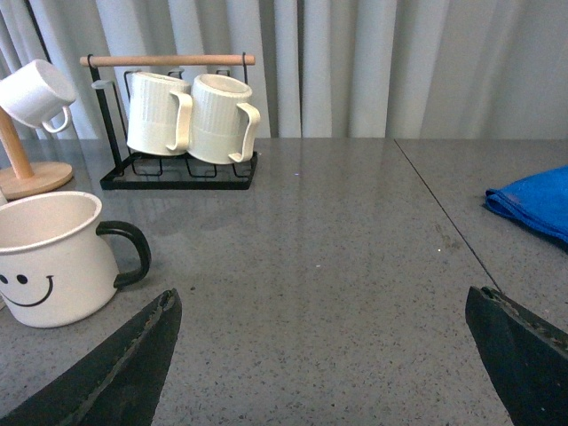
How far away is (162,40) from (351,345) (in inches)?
25.25

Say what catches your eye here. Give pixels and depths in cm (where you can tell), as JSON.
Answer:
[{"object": "black wire rack", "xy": [178, 169]}, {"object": "blue cloth", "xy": [532, 204], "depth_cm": 41.9}, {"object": "grey speckled stone counter", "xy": [355, 267], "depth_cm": 35.4}]

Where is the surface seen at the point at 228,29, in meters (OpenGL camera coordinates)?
(-0.102, 0.343, -0.641)

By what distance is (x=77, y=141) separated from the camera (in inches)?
28.06

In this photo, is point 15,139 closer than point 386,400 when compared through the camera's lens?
No

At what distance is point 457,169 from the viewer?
56.4cm

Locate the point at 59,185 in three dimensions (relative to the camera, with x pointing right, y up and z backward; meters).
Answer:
(-0.339, 0.049, -0.527)

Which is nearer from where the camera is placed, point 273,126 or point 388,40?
point 388,40

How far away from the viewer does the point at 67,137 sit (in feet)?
2.399

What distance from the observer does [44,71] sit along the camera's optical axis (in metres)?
0.467

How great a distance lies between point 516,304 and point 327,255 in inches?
11.34

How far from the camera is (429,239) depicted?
395 mm

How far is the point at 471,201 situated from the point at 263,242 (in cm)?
29.0

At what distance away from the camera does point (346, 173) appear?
0.556 metres

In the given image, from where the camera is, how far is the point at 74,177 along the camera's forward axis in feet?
1.832

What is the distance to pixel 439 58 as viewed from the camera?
25.84 inches

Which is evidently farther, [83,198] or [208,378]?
[83,198]

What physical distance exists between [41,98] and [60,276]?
1.041 feet
